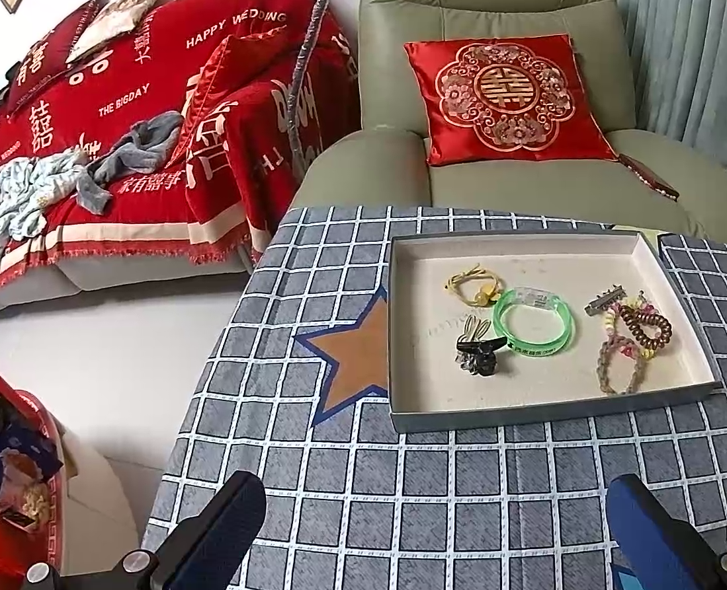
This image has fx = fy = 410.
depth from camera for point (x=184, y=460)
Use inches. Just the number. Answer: 12.8
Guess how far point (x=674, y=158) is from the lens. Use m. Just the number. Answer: 0.702
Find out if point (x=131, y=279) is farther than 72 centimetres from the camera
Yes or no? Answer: yes
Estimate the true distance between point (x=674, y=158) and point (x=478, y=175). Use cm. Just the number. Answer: 48.3
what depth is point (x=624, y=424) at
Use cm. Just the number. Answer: 27.4
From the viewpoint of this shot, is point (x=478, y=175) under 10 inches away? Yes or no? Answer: no
